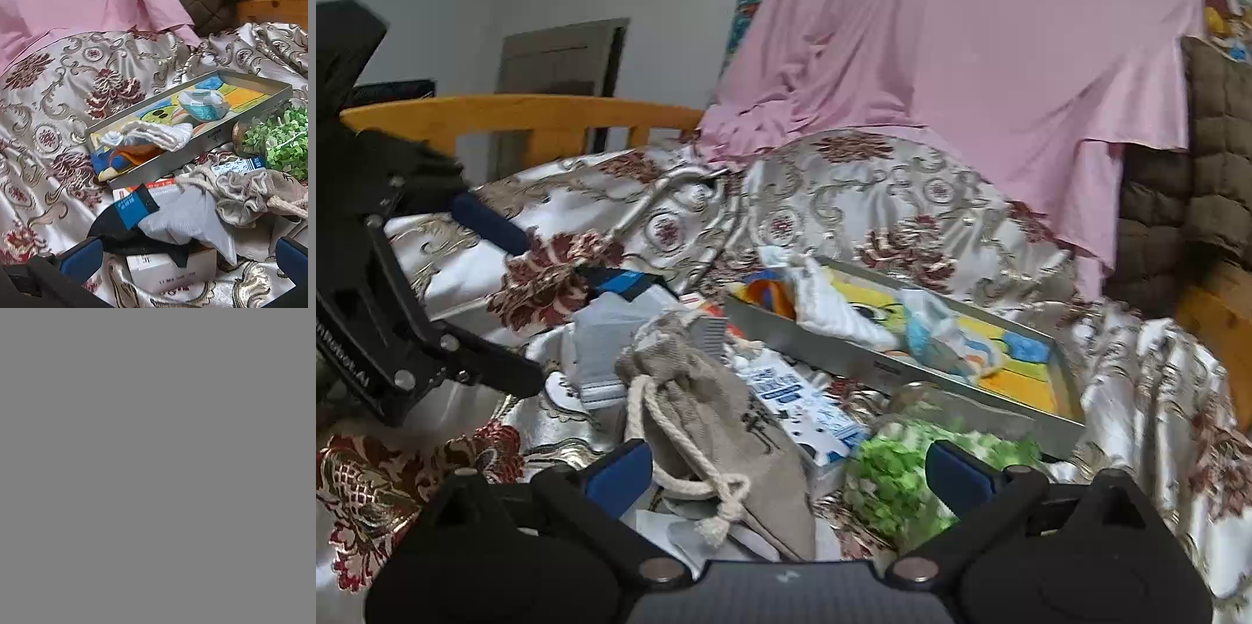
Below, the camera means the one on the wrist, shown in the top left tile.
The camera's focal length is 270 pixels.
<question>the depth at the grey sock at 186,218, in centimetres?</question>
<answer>19.1 centimetres</answer>
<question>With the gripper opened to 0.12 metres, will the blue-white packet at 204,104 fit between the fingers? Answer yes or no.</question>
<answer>yes</answer>
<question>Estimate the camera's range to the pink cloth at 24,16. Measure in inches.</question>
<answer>29.6 inches</answer>
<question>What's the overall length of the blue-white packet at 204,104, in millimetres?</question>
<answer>77 millimetres</answer>
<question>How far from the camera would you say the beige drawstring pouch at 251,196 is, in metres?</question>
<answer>0.192 metres</answer>
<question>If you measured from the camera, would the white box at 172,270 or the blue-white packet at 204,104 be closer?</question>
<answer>the white box</answer>
